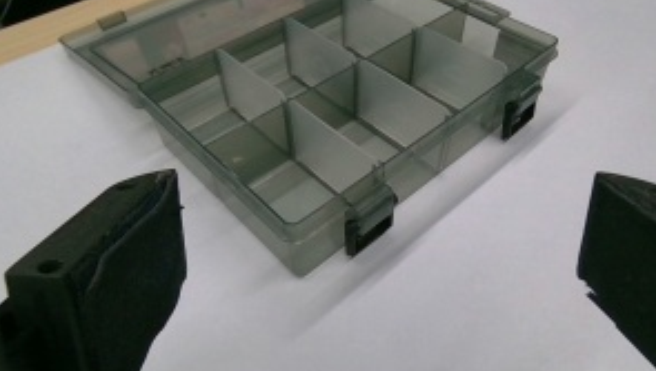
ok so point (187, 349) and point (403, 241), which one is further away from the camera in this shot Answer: Point (403, 241), it's more distant.
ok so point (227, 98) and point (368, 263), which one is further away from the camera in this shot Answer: Point (227, 98), it's more distant.
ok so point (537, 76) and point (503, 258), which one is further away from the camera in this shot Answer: Point (537, 76), it's more distant.
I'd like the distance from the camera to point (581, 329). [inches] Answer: Its depth is about 7.6 inches.
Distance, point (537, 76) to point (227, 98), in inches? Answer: Best guess: 6.9 inches.
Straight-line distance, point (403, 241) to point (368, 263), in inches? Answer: About 0.8 inches, straight-line.
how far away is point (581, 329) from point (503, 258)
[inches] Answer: They're about 1.7 inches apart.
